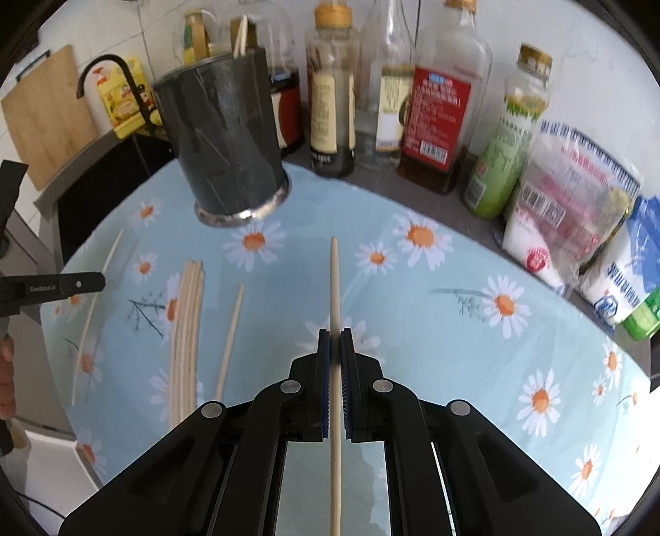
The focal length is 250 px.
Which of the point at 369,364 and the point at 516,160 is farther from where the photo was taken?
the point at 516,160

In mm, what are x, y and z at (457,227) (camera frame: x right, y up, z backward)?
(136, 49, -244)

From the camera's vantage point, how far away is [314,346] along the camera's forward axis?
18.1 centimetres

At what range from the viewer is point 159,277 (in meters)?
0.215

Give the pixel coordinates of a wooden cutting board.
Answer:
[45,120]

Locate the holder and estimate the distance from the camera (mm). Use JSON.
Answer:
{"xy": [222, 139], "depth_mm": 173}

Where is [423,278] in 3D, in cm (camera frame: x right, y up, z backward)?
(8.2, -0.4, -21.0)

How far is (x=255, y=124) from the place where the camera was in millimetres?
183

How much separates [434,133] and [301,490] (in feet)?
1.085

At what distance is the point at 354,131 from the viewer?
0.256 m

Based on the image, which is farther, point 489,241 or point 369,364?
point 489,241

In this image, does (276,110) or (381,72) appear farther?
(276,110)

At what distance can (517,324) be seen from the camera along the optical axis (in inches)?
7.19

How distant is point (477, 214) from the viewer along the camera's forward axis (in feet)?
0.826

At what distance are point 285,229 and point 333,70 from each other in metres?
0.165

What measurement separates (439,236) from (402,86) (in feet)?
0.529

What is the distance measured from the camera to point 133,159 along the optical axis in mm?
526

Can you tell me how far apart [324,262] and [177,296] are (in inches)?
5.50

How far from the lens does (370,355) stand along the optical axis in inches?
6.95
